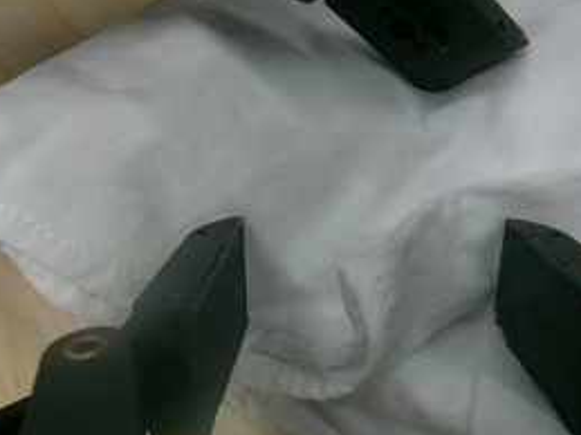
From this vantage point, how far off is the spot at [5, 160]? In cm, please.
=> Depth: 10.8 centimetres.
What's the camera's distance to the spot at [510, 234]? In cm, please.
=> The depth is 8.7 centimetres.
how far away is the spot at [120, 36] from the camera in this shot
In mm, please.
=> It's about 138 millimetres away.
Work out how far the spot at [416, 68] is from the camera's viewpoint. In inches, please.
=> Somewhere near 4.3 inches.
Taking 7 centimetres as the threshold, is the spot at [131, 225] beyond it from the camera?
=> Yes
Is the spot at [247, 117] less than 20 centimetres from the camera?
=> Yes
